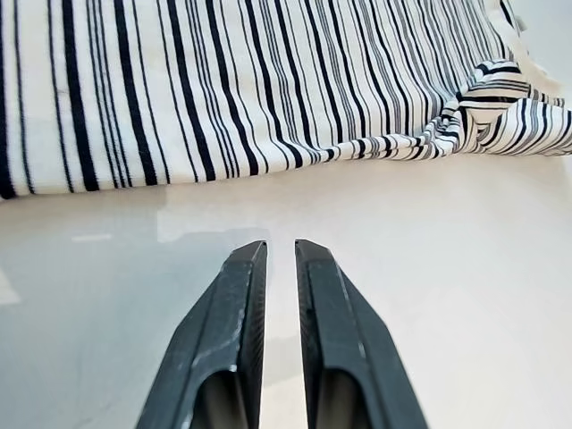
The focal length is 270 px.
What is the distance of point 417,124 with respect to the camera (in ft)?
0.62

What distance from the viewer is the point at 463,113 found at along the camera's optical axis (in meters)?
0.20

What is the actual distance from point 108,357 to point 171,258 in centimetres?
4.0

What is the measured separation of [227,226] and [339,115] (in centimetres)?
9.3

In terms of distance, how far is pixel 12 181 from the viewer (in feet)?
0.30

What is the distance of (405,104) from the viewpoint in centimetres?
18.2

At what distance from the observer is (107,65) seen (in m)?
0.11

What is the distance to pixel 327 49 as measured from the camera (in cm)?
16.2

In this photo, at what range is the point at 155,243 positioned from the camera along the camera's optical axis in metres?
0.11

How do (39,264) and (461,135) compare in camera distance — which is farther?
(461,135)

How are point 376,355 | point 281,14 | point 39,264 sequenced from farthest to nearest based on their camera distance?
point 281,14, point 39,264, point 376,355

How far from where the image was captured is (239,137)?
0.13 metres

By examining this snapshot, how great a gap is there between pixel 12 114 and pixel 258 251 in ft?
0.32

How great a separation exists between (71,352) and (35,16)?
12.3 cm

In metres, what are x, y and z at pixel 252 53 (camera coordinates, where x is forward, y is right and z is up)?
(0.138, -0.016, 0.090)

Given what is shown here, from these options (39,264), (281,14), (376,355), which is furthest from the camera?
(281,14)

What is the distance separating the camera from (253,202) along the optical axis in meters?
0.13

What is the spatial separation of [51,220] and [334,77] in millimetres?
156

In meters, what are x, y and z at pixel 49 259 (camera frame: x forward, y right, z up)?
(0.095, -0.083, -0.010)

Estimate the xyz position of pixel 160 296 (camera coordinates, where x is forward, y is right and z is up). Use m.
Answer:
(0.107, -0.049, -0.026)

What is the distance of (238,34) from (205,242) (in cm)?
10.6

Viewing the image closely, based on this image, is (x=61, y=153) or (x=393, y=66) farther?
(x=393, y=66)

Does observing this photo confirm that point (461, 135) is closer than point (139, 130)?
No
